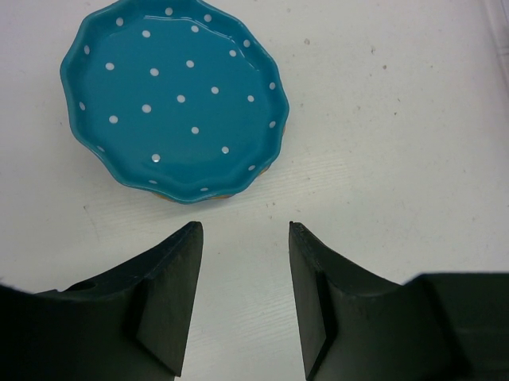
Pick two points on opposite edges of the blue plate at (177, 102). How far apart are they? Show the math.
Physical size ≈ 19.1 cm
Opposite edges: (67, 101), (287, 101)
Size in the image = 287 − 67 = 220 px
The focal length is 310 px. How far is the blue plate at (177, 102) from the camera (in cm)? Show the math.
Depth = focal length × physical size ÷ size in the image = 310 × 19.1 ÷ 220 = 26.9 cm
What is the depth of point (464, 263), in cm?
39.2
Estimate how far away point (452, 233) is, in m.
0.393
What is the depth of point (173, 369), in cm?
10.0
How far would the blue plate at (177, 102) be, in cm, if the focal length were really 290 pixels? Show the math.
Depth = focal length × physical size ÷ size in the image = 290 × 19.1 ÷ 220 = 25.2 cm
